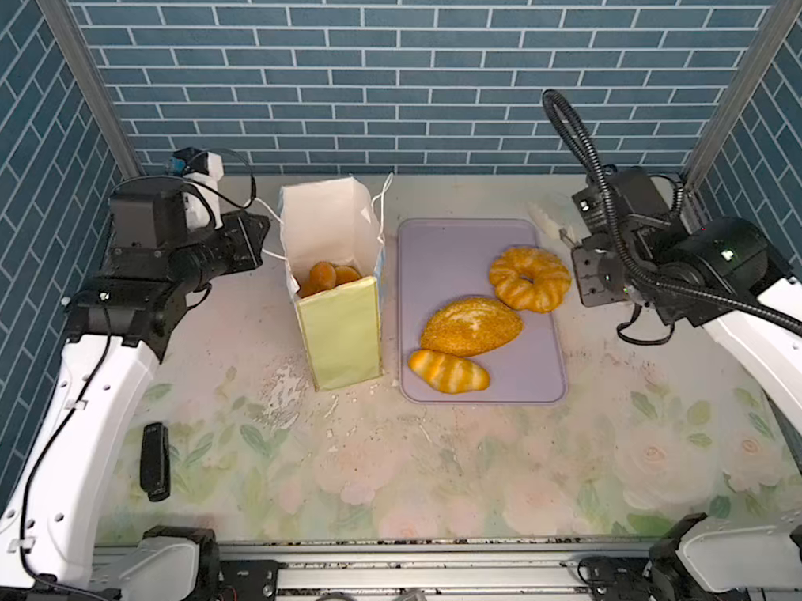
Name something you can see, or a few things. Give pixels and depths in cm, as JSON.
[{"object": "small round striped bun", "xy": [329, 274], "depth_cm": 98.2}, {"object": "white paper gift bag", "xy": [325, 221], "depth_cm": 88.6}]
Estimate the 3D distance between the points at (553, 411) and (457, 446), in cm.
16.4
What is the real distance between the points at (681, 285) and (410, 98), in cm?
76.9
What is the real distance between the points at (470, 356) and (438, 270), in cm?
18.9
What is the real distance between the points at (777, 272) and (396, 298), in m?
0.660
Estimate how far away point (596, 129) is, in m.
1.194
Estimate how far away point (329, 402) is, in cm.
92.5
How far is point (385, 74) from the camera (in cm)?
108.9
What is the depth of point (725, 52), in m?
1.059
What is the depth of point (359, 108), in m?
1.149
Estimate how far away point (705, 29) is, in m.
1.021
